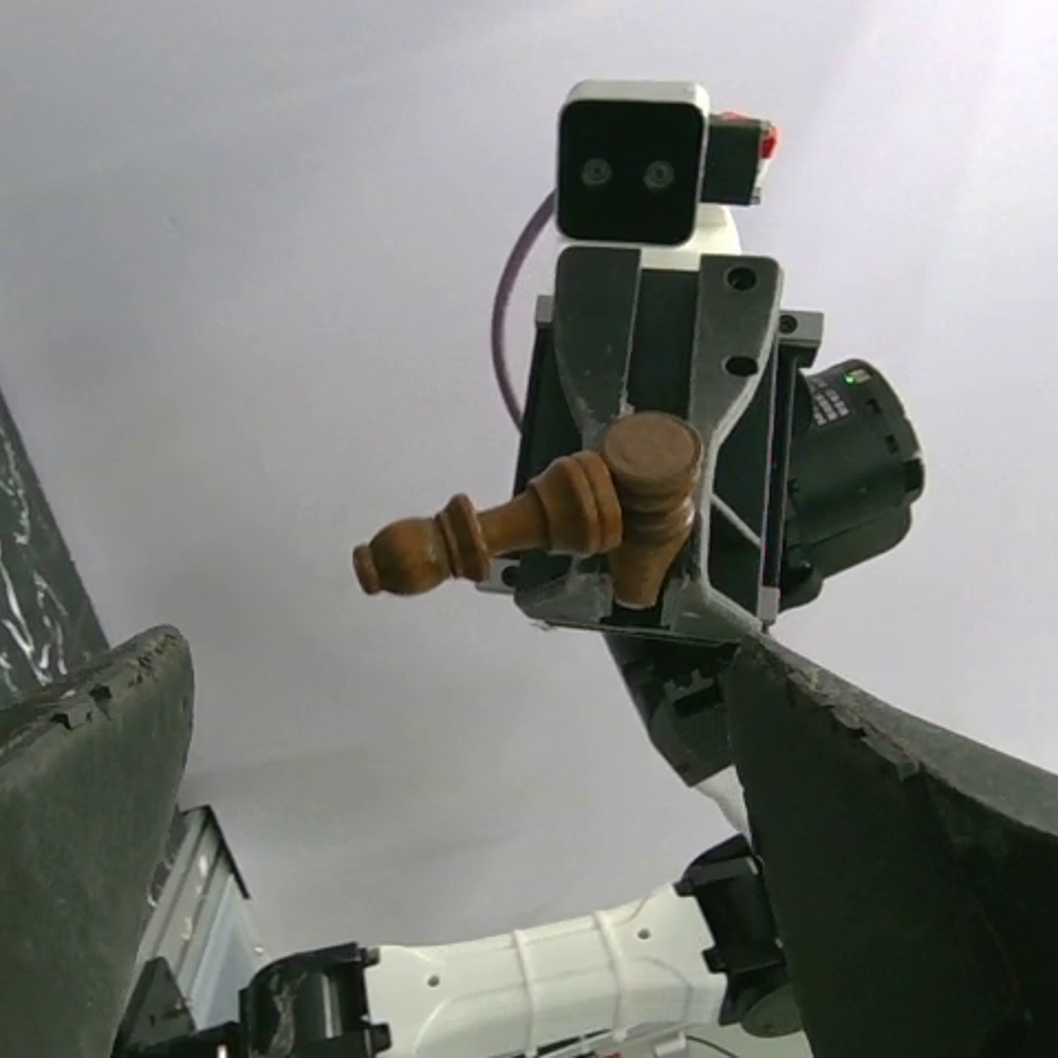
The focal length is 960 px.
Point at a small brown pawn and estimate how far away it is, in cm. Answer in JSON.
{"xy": [556, 519], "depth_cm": 15.2}
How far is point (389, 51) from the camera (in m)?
0.686
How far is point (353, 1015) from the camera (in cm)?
50.6
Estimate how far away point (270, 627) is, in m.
0.763
